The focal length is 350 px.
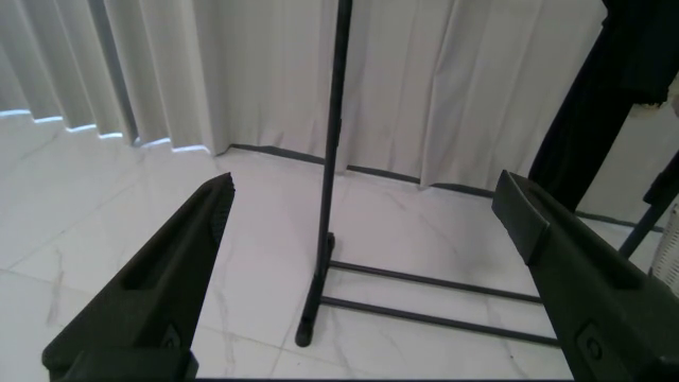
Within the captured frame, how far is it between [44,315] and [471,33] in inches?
60.90

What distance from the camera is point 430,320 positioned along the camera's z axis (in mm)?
931

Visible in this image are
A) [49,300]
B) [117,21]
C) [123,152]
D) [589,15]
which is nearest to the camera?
[49,300]

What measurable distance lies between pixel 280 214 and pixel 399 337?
60.2 cm

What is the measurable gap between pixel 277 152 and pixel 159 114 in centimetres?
54.1

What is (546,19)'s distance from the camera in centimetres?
116.7

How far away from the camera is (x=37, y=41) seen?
55.89 inches

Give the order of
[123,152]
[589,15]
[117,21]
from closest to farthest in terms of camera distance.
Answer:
[589,15]
[117,21]
[123,152]

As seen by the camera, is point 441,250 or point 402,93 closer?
point 441,250

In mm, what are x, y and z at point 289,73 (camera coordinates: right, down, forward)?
(-203, -498, 1444)

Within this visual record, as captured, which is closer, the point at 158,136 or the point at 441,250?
the point at 441,250

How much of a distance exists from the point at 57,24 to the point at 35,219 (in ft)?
2.770

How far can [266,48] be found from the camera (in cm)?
140.0

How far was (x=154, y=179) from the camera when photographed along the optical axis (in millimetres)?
1362

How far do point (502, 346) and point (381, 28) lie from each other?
1.128 metres

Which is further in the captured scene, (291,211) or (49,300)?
(291,211)

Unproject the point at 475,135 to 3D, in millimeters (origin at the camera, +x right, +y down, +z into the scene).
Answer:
(573, -236, 1422)

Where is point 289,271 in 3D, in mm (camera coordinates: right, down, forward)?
(-146, 239, 1041)

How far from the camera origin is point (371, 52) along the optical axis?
4.432 ft

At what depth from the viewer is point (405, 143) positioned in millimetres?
1498

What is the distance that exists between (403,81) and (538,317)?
0.958 metres

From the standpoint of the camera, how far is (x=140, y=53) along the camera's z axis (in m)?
1.364

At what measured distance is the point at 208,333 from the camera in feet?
2.770
